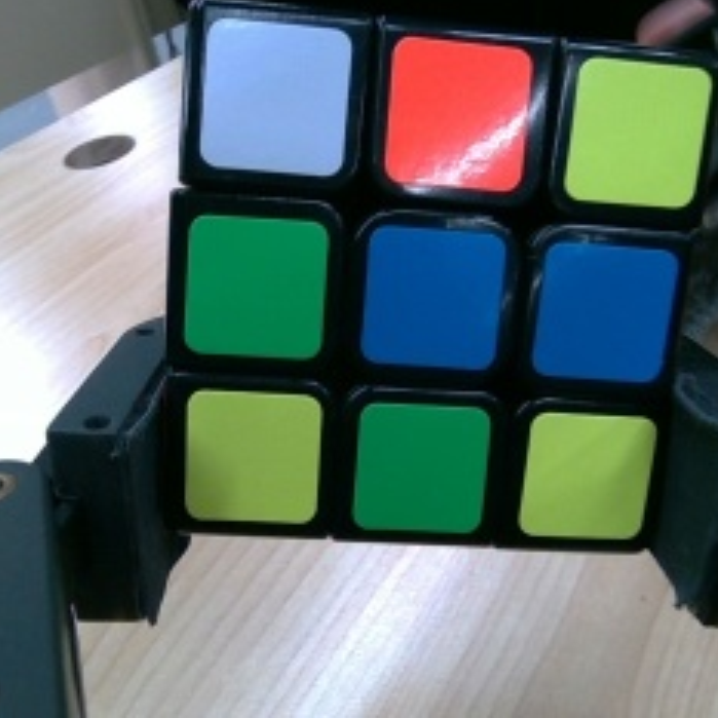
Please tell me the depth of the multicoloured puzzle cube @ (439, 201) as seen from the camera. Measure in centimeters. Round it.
8 centimeters.
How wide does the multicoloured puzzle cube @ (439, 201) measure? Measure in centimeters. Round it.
6 centimeters.
